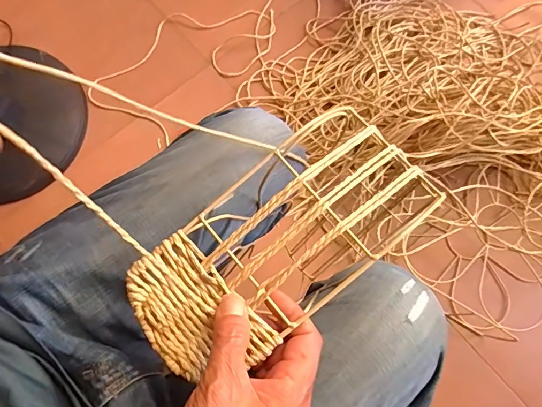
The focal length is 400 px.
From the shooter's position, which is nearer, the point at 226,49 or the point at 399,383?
the point at 399,383

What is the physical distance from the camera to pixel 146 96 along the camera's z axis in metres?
0.899

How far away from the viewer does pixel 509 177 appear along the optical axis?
88.2cm

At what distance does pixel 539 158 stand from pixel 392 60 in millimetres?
357

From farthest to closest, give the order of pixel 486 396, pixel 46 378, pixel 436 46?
pixel 436 46
pixel 486 396
pixel 46 378

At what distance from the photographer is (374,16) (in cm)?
92.8

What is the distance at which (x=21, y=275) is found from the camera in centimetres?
34.7

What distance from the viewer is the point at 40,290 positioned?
34.6 centimetres

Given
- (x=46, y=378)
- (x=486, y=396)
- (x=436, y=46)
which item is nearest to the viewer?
(x=46, y=378)

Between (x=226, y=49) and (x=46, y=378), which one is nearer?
(x=46, y=378)

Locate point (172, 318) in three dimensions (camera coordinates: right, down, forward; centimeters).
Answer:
(-7.8, 9.0, 31.3)

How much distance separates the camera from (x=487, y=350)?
2.556 ft

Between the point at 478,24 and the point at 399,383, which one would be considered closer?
the point at 399,383

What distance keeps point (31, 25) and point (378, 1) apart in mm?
819

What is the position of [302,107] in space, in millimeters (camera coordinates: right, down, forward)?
(65, -206, 865)

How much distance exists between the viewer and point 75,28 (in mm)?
934

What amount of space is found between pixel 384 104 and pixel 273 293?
0.621 m

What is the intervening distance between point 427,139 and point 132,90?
63.6 centimetres

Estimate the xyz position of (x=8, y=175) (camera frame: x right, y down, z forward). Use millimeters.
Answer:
(-549, -58, 813)

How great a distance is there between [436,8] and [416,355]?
879 millimetres

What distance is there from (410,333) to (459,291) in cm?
52.6

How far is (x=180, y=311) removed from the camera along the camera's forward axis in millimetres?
313

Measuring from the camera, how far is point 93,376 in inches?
12.97
